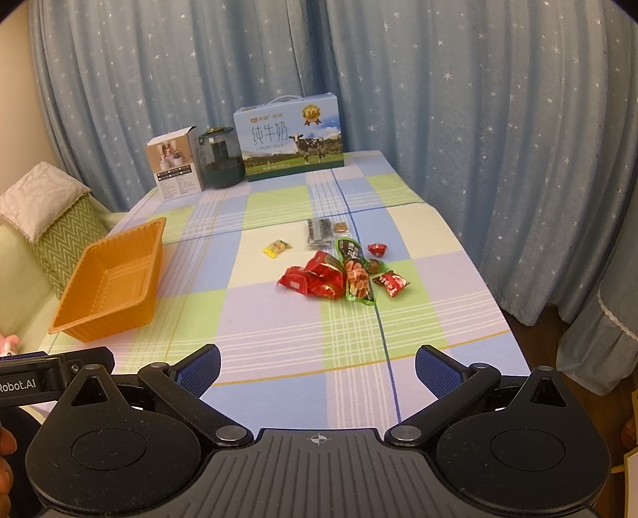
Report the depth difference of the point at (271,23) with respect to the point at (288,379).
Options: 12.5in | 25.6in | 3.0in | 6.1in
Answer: 12.5in
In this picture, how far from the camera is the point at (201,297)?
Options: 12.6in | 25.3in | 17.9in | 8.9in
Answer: 17.9in
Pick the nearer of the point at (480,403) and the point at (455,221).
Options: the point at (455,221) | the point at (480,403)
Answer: the point at (480,403)
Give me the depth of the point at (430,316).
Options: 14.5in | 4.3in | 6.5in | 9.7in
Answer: 14.5in
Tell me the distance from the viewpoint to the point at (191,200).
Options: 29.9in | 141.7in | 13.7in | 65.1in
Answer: 29.9in
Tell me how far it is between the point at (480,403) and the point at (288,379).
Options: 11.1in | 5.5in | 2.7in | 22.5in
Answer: 11.1in
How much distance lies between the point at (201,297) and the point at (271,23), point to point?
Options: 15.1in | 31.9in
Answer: 31.9in
